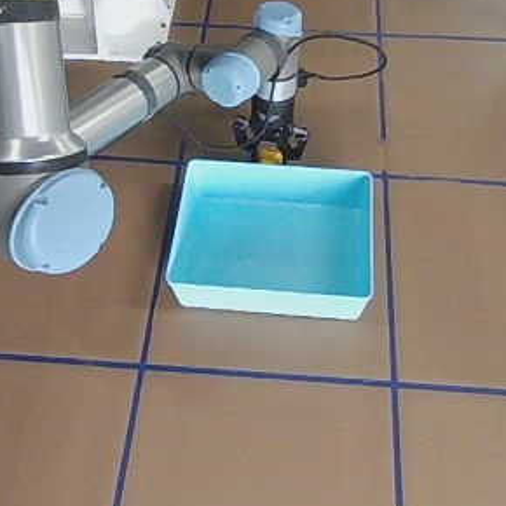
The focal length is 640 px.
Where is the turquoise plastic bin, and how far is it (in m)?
(281, 239), 1.149 m
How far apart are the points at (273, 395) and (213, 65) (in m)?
0.511
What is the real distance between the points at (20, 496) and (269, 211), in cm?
59.6
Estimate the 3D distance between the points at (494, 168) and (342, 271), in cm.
38.5
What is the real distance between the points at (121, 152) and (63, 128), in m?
0.596
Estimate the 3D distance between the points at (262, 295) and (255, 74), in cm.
34.4
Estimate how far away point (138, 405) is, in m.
0.986
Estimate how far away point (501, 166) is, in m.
1.254
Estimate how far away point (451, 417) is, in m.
0.980
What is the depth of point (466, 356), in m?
1.031
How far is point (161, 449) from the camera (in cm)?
95.2
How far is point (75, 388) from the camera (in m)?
1.005
